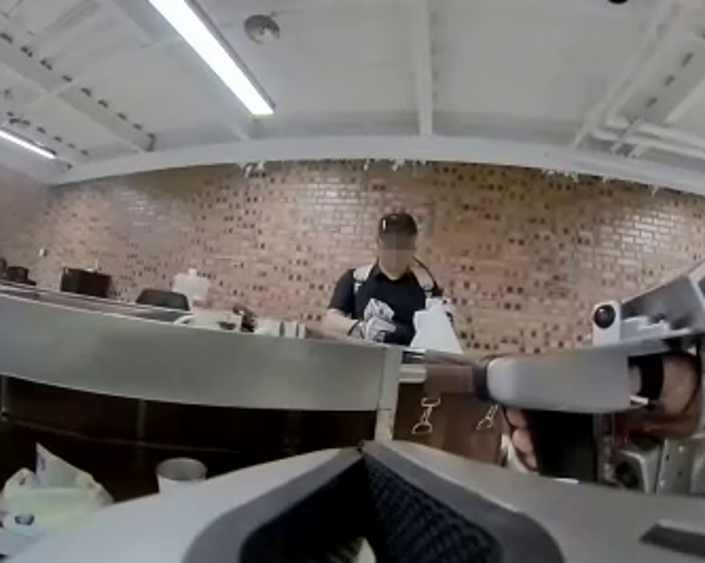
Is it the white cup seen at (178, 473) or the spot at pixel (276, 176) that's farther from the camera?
The spot at pixel (276, 176).

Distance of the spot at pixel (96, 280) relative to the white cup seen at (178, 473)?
2.98 m.

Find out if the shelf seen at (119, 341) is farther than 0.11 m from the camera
Yep.

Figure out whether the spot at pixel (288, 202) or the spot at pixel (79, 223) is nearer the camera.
The spot at pixel (288, 202).

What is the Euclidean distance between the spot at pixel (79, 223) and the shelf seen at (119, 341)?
3.82 m.

